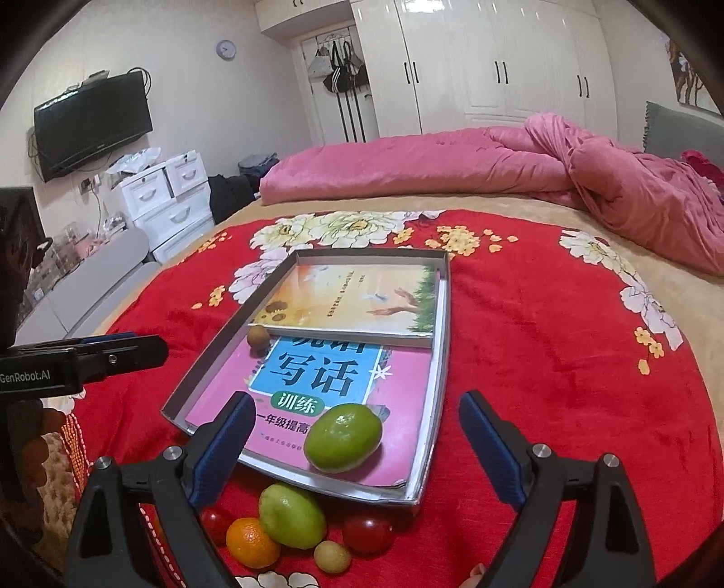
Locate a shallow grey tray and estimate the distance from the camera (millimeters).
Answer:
(213, 344), 260 millimeters

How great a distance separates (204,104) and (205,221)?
44.97 inches

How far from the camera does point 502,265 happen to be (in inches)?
12.55

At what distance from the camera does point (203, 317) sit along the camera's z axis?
0.336m

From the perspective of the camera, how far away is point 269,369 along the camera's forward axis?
0.856ft

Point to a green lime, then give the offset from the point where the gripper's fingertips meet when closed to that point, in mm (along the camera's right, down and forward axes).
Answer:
(343,438), offset (-11, 38, 31)

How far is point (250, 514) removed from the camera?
154 millimetres

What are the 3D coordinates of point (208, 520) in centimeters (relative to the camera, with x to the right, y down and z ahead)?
(-10.8, 14.6, 13.7)

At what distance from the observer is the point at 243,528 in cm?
13.0

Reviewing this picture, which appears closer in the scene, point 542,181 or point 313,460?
point 313,460

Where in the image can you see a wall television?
(91, 122)

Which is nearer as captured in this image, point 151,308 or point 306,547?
point 306,547

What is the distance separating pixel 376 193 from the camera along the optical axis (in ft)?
2.187

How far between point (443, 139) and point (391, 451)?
3.730 ft

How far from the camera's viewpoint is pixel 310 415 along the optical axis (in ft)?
0.700

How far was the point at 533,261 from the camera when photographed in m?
0.311

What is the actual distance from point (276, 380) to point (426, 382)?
136mm

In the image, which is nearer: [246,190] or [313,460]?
[313,460]

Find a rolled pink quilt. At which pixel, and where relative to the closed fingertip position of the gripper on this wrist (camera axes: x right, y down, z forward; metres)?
[453,158], offset (0.240, -0.441, 0.470)

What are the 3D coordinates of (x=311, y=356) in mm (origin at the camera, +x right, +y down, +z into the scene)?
(-46, 39, 265)

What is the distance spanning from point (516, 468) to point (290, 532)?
136 mm

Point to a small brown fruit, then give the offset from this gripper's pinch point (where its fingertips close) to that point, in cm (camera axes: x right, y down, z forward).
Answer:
(259, 337), offset (-10.4, -1.5, 14.3)

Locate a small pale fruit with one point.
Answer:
(333, 557)
